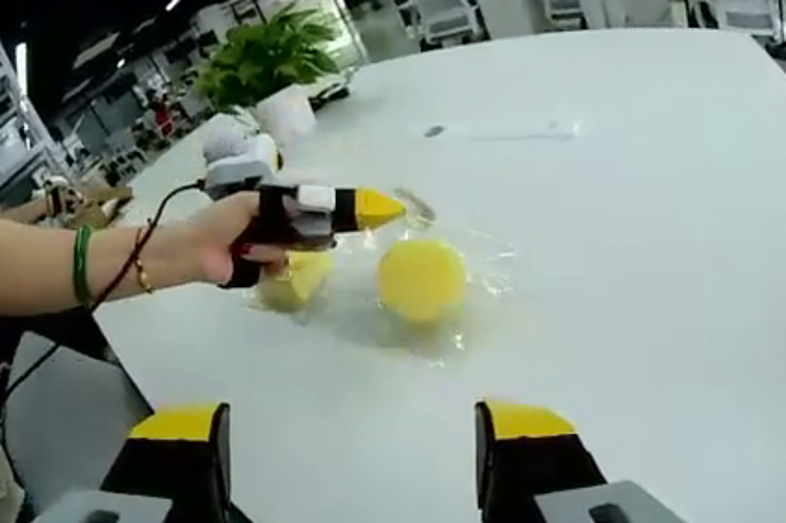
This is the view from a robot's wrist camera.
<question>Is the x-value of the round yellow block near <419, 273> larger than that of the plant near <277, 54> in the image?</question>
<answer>Yes.</answer>
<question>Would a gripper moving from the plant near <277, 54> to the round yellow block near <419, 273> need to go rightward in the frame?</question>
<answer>Yes.</answer>
